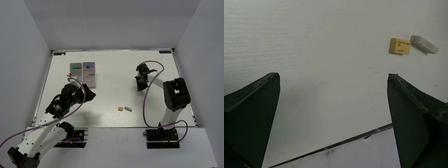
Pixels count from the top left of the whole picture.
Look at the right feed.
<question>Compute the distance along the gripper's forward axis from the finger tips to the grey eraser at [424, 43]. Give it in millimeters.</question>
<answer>162 millimeters</answer>
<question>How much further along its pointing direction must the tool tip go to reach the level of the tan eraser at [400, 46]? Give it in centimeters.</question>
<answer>14.5 centimeters</answer>
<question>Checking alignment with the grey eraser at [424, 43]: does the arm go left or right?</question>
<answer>right</answer>
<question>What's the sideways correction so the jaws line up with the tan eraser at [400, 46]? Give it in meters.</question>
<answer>0.095 meters to the right</answer>
